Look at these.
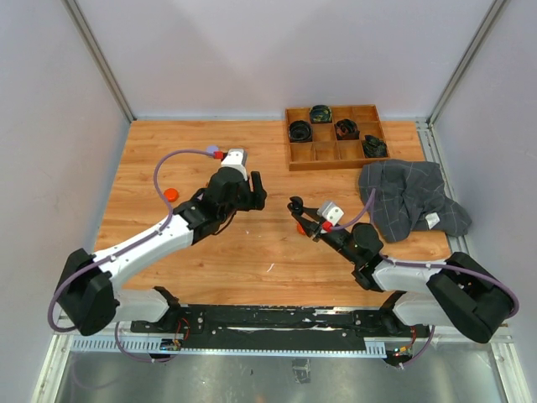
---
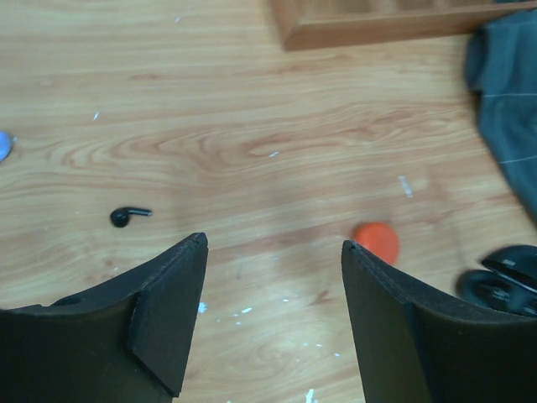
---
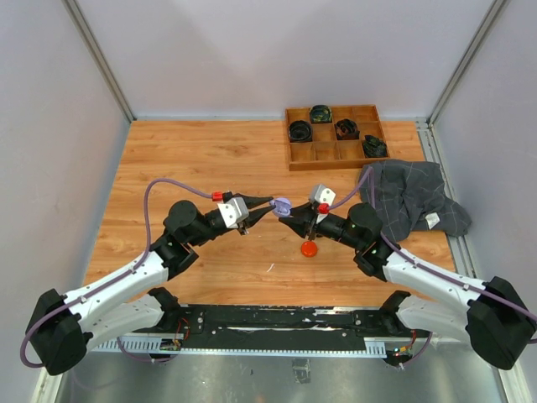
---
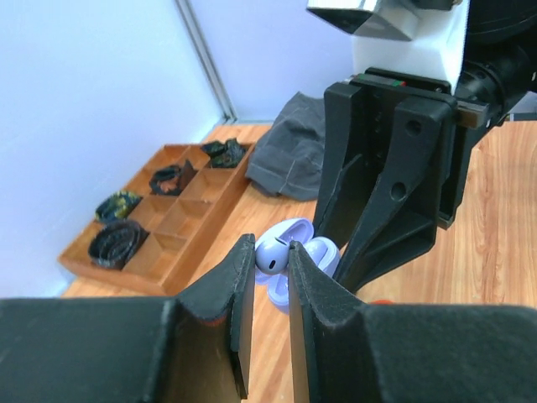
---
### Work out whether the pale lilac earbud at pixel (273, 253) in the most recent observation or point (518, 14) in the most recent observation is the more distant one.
point (518, 14) in the most recent observation

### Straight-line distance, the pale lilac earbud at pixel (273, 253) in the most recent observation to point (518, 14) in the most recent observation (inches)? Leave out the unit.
7.2

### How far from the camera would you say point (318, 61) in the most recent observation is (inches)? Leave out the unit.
29.3

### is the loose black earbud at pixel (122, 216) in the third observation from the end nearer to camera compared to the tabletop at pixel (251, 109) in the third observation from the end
Yep

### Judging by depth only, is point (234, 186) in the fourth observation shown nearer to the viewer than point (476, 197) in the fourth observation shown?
Nope

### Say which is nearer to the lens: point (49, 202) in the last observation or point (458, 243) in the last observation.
point (458, 243) in the last observation

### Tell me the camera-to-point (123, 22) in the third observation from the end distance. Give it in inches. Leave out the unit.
12.1

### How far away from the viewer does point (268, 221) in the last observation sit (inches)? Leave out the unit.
22.3

